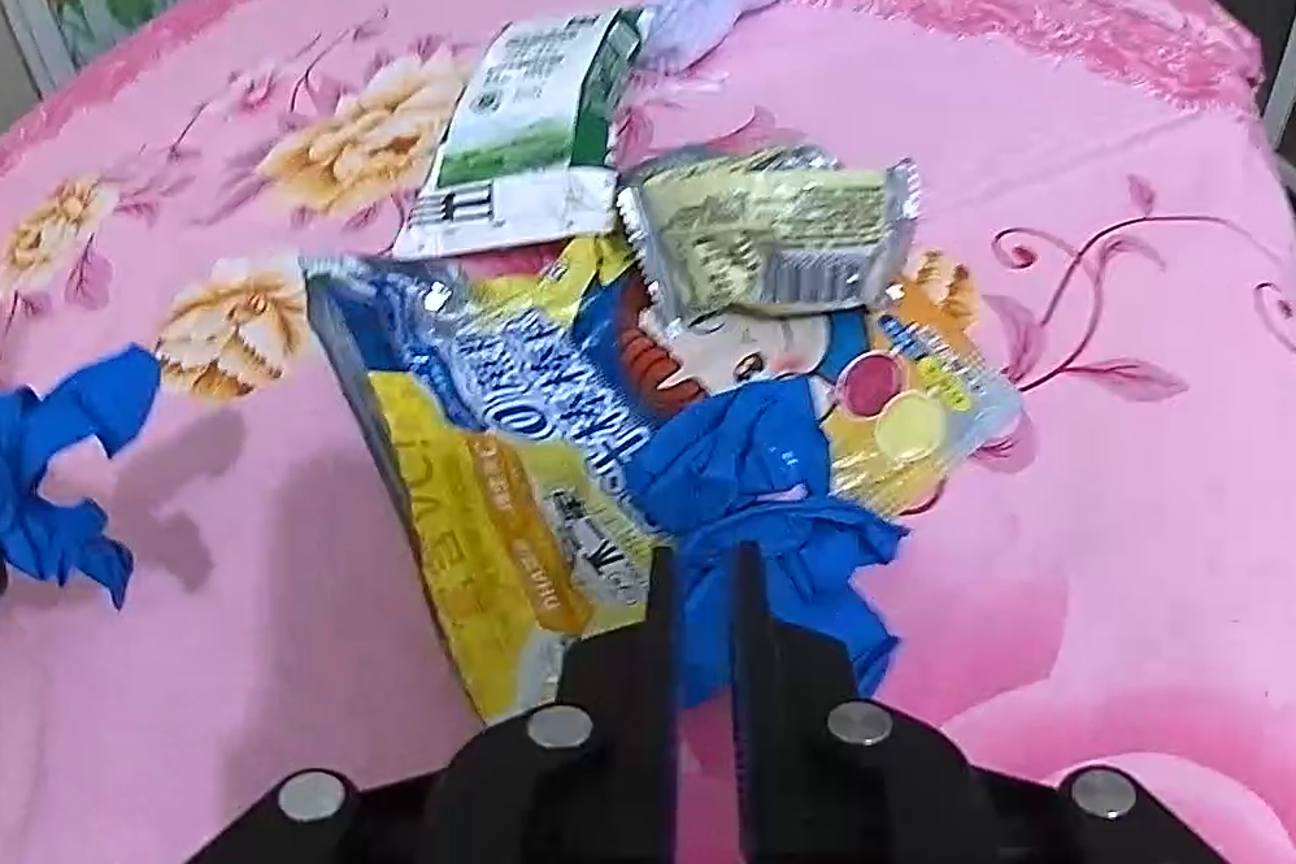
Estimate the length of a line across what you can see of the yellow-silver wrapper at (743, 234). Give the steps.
Actual size ≈ 8.8 cm
Endpoints: (629, 239), (914, 227)
Size in pixels = √((914 − 629)² + (239 − 227)²) = 285 px
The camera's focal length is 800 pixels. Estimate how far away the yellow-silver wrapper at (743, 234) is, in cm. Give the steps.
Depth = focal length × actual size / size in pixels = 800 × 8.8 / 285 = 24.7 cm
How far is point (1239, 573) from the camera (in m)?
0.191
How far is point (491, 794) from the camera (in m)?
0.065
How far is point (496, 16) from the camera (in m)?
0.443
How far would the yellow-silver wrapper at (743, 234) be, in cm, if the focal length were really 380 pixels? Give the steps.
Depth = focal length × actual size / size in pixels = 380 × 8.8 / 285 = 11.7 cm
